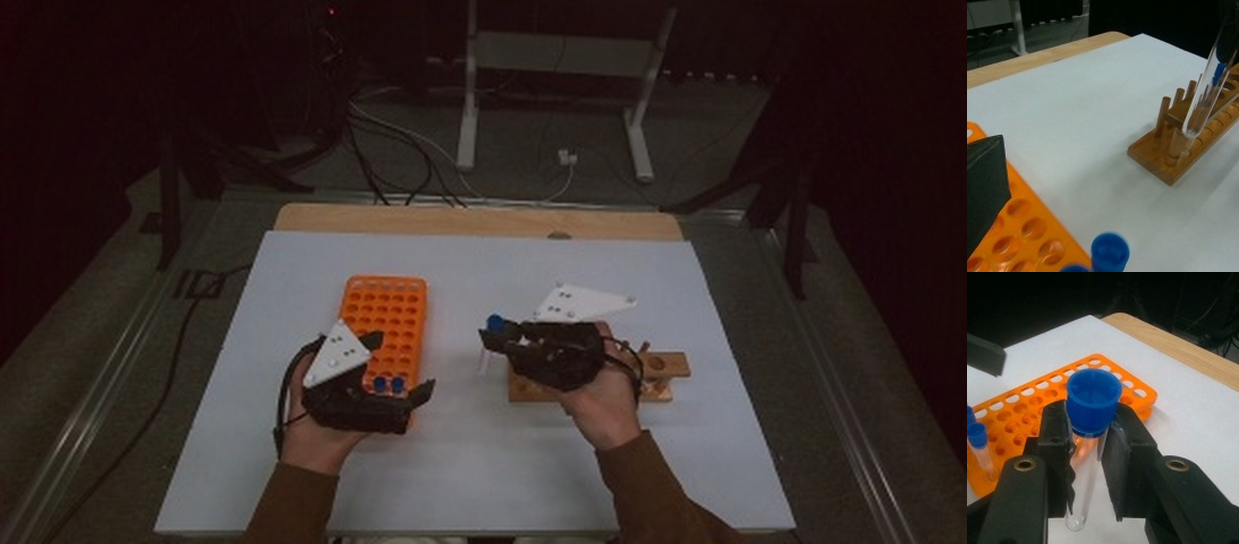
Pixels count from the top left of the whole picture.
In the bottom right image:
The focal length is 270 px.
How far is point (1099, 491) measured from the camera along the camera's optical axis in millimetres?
300

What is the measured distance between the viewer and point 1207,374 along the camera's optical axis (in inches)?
19.48

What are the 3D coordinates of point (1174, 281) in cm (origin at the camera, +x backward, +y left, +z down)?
(-143.7, -35.5, -64.6)

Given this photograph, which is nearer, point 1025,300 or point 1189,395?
point 1189,395

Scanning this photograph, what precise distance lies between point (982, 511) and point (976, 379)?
1.382 feet

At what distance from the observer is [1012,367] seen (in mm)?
459

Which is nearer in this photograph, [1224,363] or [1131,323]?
[1224,363]

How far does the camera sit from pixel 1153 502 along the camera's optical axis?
7.6 centimetres

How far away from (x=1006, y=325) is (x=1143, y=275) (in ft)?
2.634

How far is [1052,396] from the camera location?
34.9cm

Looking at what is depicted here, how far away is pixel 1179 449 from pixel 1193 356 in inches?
9.73

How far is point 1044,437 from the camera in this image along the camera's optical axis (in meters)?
0.077

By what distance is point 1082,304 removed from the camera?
145.1cm

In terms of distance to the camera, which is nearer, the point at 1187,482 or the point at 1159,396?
the point at 1187,482

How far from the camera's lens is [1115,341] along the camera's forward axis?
53.0cm

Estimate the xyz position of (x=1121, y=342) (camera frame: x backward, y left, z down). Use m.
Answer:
(-0.527, -0.033, -0.125)

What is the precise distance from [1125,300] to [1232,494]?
1.435 m

